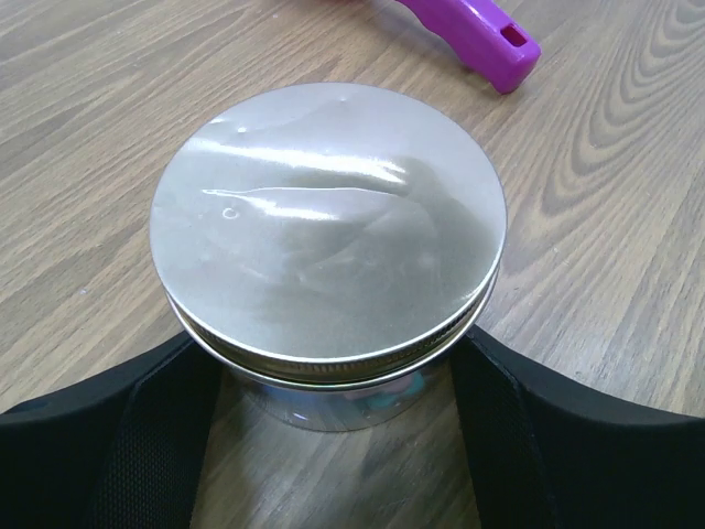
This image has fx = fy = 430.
depth at the spot at column 165, row 384 (m) = 0.099
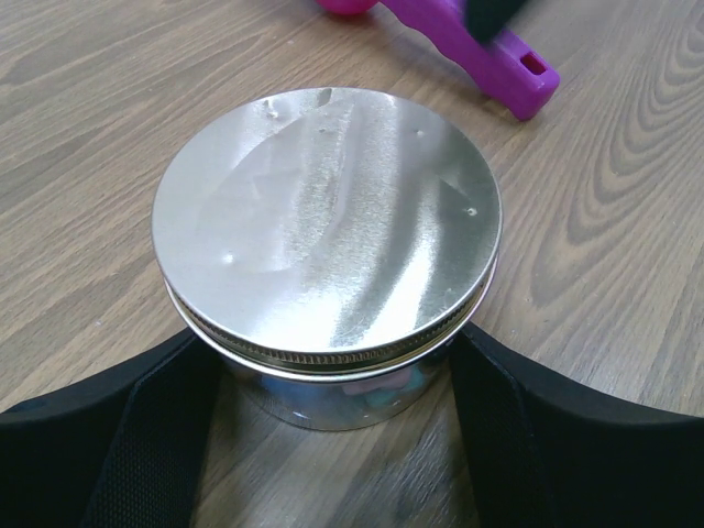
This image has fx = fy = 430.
depth at the spot at column 454, row 356 (m) = 0.137
